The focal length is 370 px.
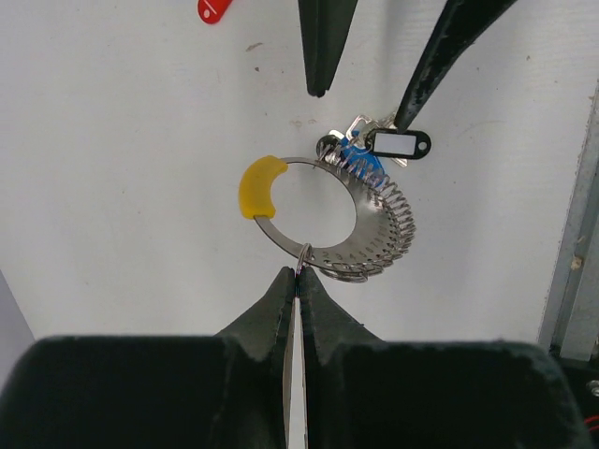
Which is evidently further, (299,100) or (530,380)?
(299,100)

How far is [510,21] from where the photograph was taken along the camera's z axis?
0.746ft

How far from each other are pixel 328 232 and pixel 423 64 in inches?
9.45

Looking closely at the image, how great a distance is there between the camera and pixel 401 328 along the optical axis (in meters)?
0.352

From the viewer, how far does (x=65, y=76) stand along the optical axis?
1.174ft

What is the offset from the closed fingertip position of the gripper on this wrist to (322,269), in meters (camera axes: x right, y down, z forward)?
(0.010, 0.000, 0.009)

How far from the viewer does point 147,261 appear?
430 mm

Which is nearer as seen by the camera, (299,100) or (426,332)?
(299,100)

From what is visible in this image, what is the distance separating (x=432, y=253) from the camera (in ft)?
1.013

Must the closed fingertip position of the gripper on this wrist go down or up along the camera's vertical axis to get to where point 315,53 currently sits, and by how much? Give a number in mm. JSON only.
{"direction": "up", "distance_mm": 72}

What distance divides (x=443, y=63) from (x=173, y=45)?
27.9 cm

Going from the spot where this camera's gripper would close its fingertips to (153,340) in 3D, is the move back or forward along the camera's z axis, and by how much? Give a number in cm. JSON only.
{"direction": "back", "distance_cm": 11.5}

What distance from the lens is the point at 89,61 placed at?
0.341m

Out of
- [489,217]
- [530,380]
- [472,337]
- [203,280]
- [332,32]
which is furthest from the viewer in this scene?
[203,280]

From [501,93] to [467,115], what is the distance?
0.024m

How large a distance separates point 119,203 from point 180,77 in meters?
0.167

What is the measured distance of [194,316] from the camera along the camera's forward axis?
1.456 feet

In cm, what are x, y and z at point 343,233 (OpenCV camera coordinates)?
(3.9, 0.5, 32.9)

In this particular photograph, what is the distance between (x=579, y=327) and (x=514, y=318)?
4.9cm

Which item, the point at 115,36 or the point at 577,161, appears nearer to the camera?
the point at 577,161

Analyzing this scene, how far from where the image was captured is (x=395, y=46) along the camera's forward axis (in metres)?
0.254

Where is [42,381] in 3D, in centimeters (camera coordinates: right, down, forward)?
(-2.2, 1.3, 3.2)

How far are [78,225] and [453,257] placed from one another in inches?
16.69

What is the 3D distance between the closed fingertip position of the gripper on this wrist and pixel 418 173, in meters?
0.175

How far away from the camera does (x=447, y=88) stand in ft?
0.833

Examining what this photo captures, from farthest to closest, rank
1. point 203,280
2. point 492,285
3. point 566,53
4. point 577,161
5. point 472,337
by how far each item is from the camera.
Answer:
point 203,280
point 472,337
point 492,285
point 577,161
point 566,53

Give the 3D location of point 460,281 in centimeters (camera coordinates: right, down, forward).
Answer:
(13.7, 4.5, 31.1)
